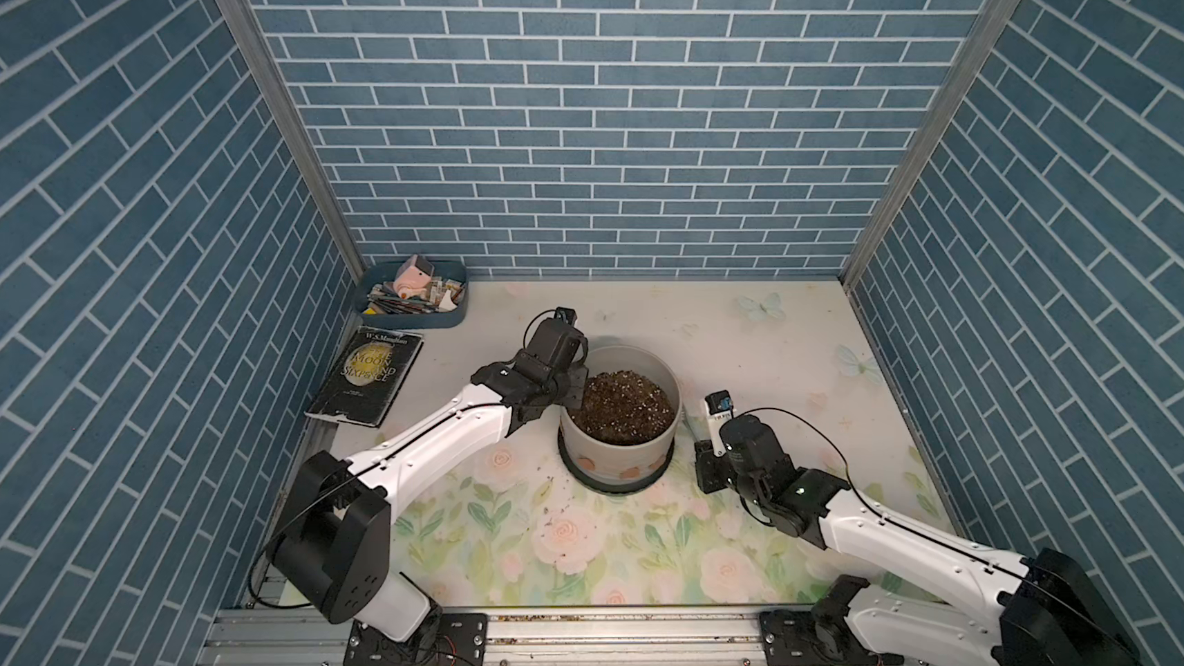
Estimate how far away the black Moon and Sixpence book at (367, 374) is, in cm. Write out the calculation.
Opposite edges: (340, 420), (394, 329)
Actual size ≈ 21.9 cm
Size in pixels = √((394 - 340)² + (420 - 329)²) = 106 px
Focal length ≈ 510 px
Depth = focal length · actual size / size in pixels = 510 · 21.9 / 106 = 105.4 cm
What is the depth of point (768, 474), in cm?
64.4
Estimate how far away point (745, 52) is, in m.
0.864
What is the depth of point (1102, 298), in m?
0.656
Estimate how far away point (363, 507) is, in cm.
42.8
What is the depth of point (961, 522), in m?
0.913
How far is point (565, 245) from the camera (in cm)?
119.1
